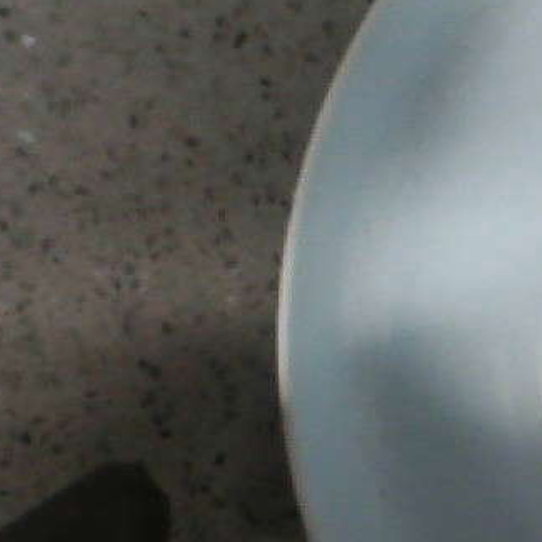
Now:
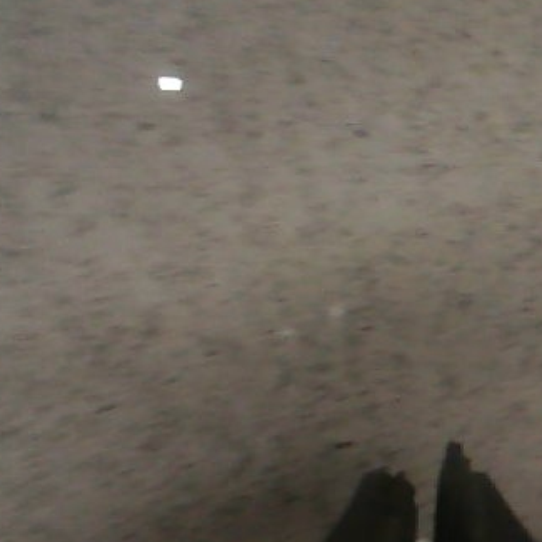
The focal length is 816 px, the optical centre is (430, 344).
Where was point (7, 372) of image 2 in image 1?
out of view
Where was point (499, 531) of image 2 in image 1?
on the gripper
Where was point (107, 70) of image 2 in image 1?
out of view
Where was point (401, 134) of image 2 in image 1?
out of view
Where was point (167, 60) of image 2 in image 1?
out of view
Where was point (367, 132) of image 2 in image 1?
out of view
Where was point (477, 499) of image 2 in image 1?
on the gripper
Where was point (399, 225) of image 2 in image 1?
out of view
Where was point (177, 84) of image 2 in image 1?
out of view
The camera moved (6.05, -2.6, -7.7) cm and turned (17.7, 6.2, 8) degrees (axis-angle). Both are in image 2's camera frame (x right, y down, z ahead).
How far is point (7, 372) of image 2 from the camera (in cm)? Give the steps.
Match in image 1: out of view, so can't triangulate
Depth by eye ≈ 22.4 cm
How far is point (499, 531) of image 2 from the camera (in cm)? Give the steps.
Match in image 1: it moves with the camera, so can't triangulate
Depth by eye ≈ 10.0 cm
